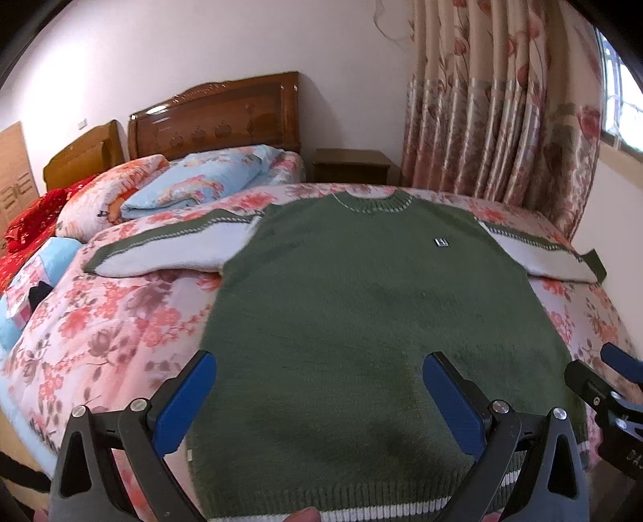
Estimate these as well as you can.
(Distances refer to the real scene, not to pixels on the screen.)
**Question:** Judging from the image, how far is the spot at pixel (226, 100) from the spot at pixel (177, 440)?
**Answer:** 188.7 cm

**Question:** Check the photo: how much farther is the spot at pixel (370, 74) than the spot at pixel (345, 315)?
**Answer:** 96.1 cm

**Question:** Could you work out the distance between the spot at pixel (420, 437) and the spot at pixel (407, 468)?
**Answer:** 2.7 cm

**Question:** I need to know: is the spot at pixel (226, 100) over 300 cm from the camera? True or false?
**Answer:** false

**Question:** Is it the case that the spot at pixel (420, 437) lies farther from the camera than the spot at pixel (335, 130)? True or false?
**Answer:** false

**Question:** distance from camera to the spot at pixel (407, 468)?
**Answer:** 13.3 cm

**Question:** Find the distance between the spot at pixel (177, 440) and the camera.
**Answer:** 6.4 cm

